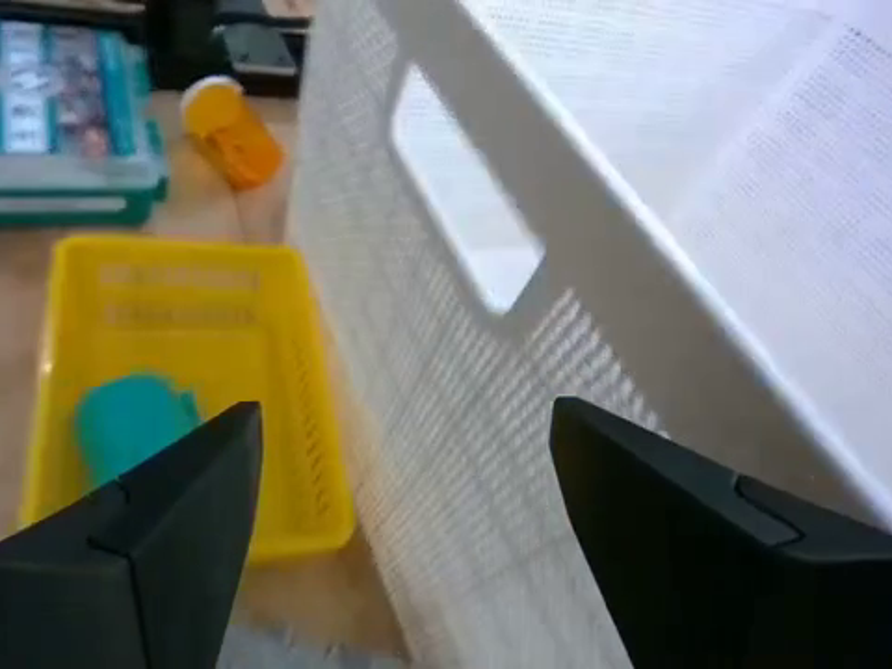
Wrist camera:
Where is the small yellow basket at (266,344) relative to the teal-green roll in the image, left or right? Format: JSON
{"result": "right"}
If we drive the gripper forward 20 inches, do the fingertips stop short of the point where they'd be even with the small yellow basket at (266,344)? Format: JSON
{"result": false}
